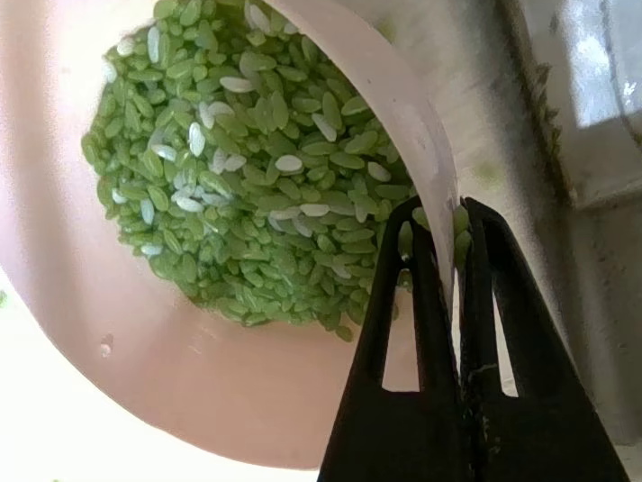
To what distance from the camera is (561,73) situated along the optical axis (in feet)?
1.064

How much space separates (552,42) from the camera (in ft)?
1.045

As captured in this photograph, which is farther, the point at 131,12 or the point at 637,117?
the point at 637,117

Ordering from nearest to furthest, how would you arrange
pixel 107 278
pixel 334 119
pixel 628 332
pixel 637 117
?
1. pixel 334 119
2. pixel 107 278
3. pixel 628 332
4. pixel 637 117

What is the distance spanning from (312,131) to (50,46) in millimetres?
73

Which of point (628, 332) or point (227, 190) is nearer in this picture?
point (227, 190)

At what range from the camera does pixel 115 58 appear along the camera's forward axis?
173 millimetres

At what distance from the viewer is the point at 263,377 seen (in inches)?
7.43

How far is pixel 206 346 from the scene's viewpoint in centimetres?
19.9

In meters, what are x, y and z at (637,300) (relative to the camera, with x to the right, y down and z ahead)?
(0.158, 0.030, 0.272)

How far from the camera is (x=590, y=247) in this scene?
1.048 ft

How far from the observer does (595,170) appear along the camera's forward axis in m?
0.343

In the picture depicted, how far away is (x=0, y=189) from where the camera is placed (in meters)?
0.176

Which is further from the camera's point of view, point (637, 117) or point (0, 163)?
point (637, 117)

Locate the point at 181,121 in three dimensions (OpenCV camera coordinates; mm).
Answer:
(-39, -34, 171)

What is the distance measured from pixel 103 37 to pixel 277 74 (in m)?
0.051

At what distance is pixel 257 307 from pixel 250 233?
0.089 feet

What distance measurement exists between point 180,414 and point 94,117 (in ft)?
0.310

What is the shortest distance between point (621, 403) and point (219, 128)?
0.624ft

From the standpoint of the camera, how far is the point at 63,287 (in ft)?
0.627

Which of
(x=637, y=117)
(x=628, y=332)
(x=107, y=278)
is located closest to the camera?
(x=107, y=278)

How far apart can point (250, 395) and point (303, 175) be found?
72mm

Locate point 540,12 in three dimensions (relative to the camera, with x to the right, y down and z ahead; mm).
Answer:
(124, -129, 314)
